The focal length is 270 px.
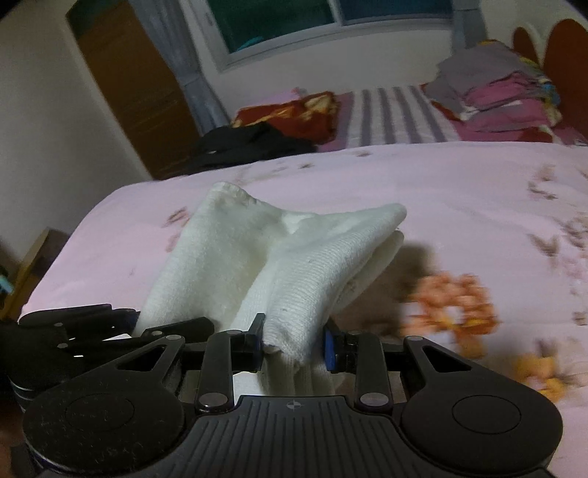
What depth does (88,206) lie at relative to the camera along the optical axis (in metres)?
1.897

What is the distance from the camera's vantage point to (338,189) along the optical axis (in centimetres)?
39.1

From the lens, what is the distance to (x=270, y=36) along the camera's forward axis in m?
1.410

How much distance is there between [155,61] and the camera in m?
1.489

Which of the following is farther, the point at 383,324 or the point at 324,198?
the point at 324,198

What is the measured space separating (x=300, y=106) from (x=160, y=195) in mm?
957

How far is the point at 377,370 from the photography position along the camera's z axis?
7.2cm

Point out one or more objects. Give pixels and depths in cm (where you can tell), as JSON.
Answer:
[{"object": "brown wardrobe", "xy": [136, 88], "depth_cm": 169.6}, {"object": "garment", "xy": [312, 265]}]

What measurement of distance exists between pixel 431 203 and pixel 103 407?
367 millimetres

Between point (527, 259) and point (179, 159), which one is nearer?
point (527, 259)

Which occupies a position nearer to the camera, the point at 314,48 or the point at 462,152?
the point at 462,152

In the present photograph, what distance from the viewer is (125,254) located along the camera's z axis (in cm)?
46.0

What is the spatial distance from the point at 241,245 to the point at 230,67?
1939 mm

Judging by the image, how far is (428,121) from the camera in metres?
1.001

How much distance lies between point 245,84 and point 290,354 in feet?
6.572

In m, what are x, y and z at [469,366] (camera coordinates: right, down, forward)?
(0.052, 0.033, 0.064)

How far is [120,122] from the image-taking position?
197.9 cm

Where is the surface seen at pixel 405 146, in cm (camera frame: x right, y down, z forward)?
(19.3, -18.7, 42.0)
